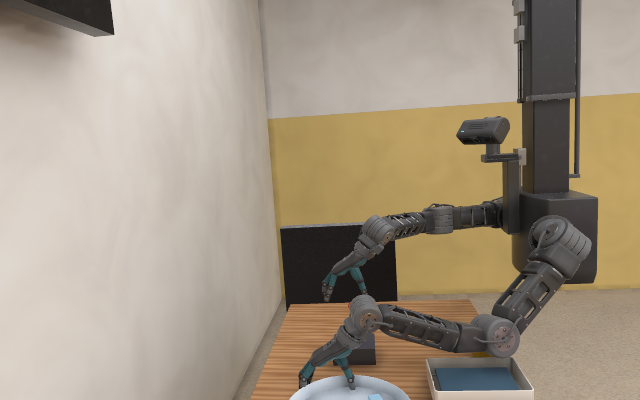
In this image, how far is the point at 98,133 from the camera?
139.3 cm

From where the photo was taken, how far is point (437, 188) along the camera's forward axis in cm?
378.8

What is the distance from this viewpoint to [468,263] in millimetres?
3853

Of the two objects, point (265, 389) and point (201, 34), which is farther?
point (201, 34)

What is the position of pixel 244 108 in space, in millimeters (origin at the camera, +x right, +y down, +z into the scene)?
(-506, -614, 3119)

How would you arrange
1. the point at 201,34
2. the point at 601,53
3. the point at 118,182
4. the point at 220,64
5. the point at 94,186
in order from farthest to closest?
the point at 601,53 → the point at 220,64 → the point at 201,34 → the point at 118,182 → the point at 94,186

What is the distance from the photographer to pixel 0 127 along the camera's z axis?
1019 millimetres

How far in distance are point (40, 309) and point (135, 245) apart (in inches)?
18.88

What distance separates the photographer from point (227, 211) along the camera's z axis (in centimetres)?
262.5

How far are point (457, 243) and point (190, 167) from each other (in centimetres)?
249.3

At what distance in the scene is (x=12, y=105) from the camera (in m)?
1.057

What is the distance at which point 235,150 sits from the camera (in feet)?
9.353

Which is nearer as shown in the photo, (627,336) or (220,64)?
(220,64)

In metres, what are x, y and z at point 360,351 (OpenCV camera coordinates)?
(0.113, 0.422, 1.295)

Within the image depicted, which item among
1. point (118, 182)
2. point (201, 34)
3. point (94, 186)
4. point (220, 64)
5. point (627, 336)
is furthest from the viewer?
point (627, 336)

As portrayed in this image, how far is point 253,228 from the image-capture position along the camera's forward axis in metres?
3.193

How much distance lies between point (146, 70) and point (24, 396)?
1.145 metres

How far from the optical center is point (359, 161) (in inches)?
150.24

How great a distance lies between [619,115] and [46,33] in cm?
384.5

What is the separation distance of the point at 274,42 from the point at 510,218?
2790mm

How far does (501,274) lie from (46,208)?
3511 mm

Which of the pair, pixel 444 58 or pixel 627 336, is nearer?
pixel 627 336

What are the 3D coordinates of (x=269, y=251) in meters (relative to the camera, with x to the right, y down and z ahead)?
(-0.397, 0.405, 3.660)
